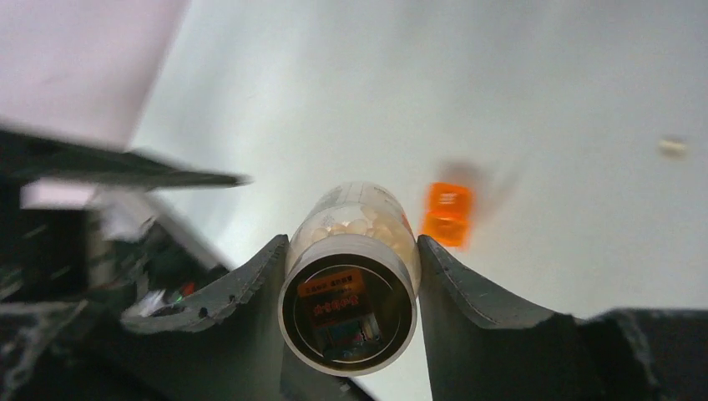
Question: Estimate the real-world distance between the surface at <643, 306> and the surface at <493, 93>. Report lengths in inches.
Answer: 8.9 in

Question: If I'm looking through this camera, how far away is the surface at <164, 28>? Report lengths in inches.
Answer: 25.7 in

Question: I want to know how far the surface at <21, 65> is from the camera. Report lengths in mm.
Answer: 532 mm

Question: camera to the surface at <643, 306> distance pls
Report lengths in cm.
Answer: 28.6 cm

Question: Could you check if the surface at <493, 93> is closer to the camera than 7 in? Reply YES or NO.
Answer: NO

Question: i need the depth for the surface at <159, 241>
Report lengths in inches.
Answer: 22.0 in

